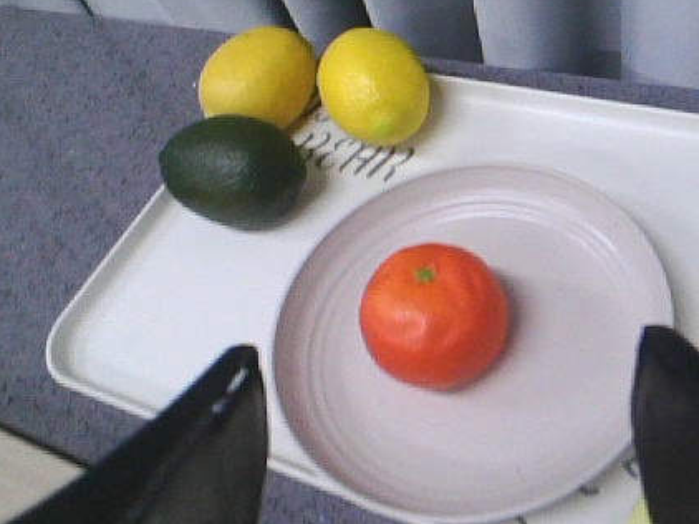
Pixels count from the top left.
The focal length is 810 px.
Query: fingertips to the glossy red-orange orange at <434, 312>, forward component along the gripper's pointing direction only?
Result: 220 mm ahead.
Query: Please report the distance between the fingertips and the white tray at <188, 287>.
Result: It's 400 mm.
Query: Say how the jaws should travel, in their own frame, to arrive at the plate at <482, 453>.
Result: The fingertips will meet the plate at <482, 453> after a gripper-frame move of 16 mm right, 182 mm down and 209 mm forward.
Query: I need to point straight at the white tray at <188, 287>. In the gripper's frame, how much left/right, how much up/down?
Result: The gripper should go 153 mm left and 161 mm down.
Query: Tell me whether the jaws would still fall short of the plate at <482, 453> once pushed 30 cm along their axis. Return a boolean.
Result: False
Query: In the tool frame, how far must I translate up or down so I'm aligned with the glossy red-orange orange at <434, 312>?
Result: Move 114 mm down.
